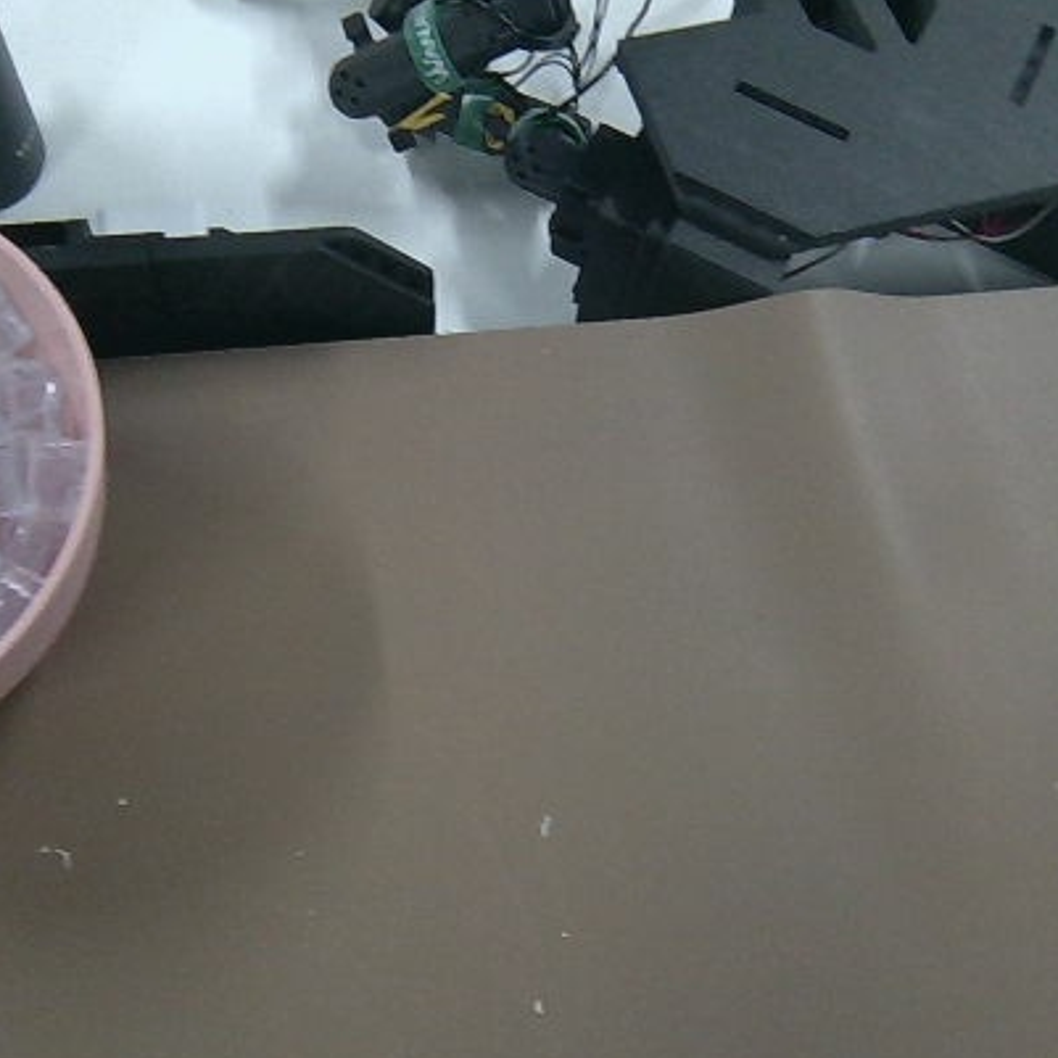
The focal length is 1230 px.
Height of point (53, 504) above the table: 6 cm
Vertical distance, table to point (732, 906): 0 cm
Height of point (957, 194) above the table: 2 cm
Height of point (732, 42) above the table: 2 cm
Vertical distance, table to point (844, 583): 0 cm
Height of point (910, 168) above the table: 2 cm
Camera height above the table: 43 cm
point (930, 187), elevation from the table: 2 cm
